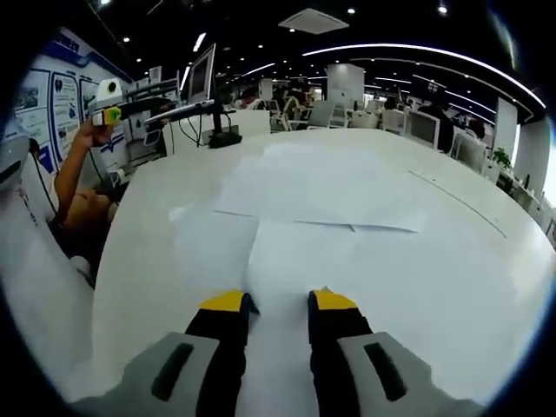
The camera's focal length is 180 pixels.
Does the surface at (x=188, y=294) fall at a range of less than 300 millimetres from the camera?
Yes
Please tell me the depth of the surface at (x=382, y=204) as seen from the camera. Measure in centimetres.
About 21.6 centimetres
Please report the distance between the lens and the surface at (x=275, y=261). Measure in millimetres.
About 149 millimetres
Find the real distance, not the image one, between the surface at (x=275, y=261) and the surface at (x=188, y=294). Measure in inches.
About 3.1 inches
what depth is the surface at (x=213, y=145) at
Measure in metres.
About 0.473 metres
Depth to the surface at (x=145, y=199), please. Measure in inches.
About 10.0 inches
